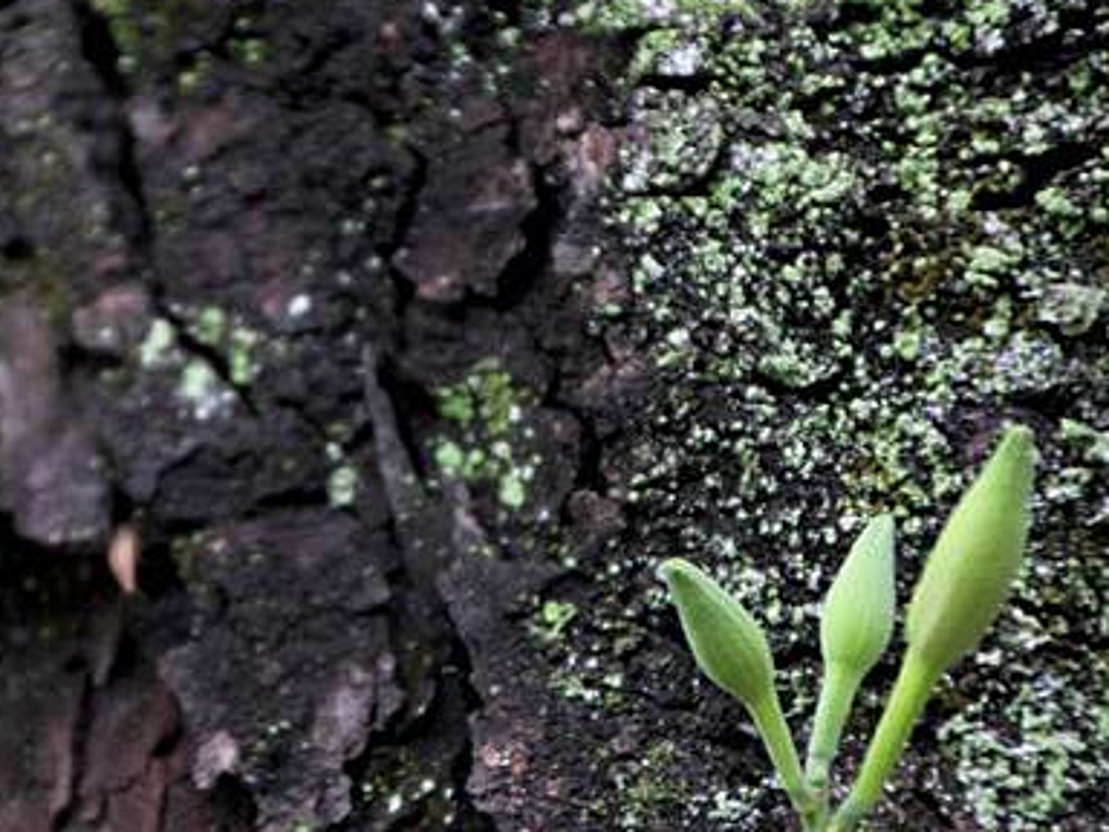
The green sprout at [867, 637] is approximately 0.045 meters in width.
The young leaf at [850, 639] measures 0.008 meters across.
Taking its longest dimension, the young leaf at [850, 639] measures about 0.033 meters.
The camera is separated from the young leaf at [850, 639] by 0.386 meters.
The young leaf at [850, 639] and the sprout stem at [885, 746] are 0.020 meters apart.
